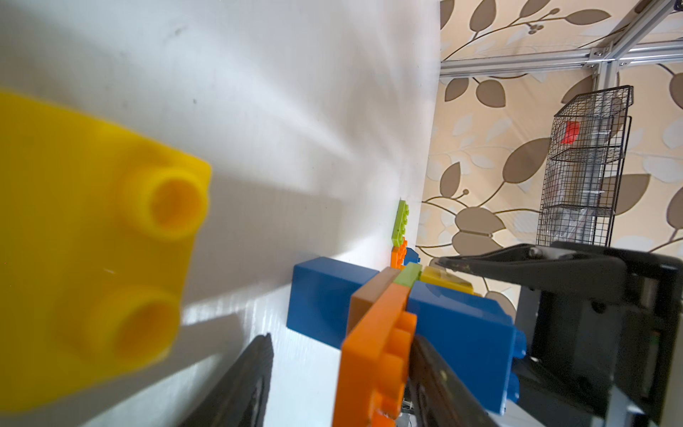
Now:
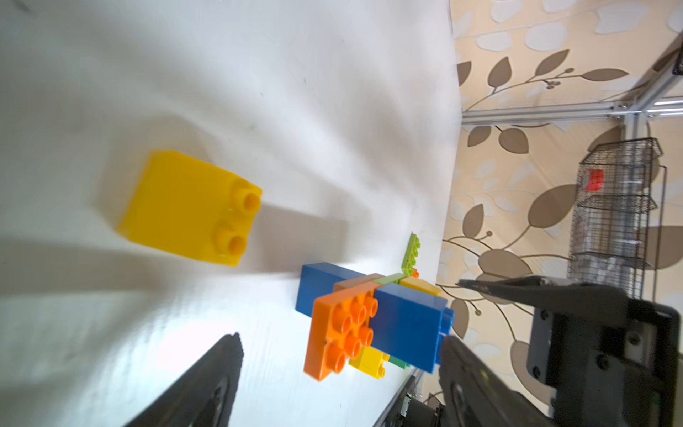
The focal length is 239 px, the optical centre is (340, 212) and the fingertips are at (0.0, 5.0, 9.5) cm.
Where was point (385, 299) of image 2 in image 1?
[422, 311]
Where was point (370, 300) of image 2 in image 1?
[406, 317]
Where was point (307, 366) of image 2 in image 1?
out of view
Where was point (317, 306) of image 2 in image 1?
[349, 356]
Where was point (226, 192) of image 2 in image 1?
[107, 180]
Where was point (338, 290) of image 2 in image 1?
[363, 309]
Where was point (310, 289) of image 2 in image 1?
[307, 298]
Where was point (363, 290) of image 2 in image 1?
[397, 306]
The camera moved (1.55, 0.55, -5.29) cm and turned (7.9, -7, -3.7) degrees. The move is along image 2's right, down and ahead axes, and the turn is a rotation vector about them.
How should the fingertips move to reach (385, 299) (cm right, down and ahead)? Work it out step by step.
In image 1: (422, 311)
Lens distortion: small
Corrected for the turn = (422, 311) rotated by (-7.9, 7, 3.7) degrees = (455, 366)
Shift in x = 455 - 385 = 70 px
Pixels from centre = 455 - 340 = 115 px
Depth = (focal length * move right - pixels from centre * move ahead) / shift = (239 * 1.55 - 115 * (-5.29)) / 70 = (370.45 - (-608.35)) / 70 = 978.8 / 70 = 14.0 cm
Right of the camera ≈ 2.6 cm
Down from the camera ≈ 4.8 cm
Offset = (right, down, depth) - fingertips = (2.6, 4.8, 14.0) - (0.0, 5.0, 9.5) = (2.6, -0.2, 4.5) cm
Would the fingertips close on that exact spot? no
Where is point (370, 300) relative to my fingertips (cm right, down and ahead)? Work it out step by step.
In image 1: (406, 317)
Lens distortion: small
Corrected for the turn = (406, 317) rotated by (-7.9, 7, 3.7) degrees = (436, 371)
Shift in y = 371 - 300 = 71 px
Pixels from centre = 371 - 212 = 159 px
Depth = (focal length * move down - pixels from centre * move ahead) / shift = (239 * 0.55 - 159 * (-5.29)) / 71 = (131.45 - (-841.11)) / 71 = 972.56 / 71 = 13.7 cm
Right of the camera ≈ 1.7 cm
Down from the camera ≈ 4.7 cm
Offset = (right, down, depth) - fingertips = (1.7, 4.7, 13.7) - (0.0, 5.0, 9.5) = (1.7, -0.3, 4.2) cm
Would the fingertips close on that exact spot? no
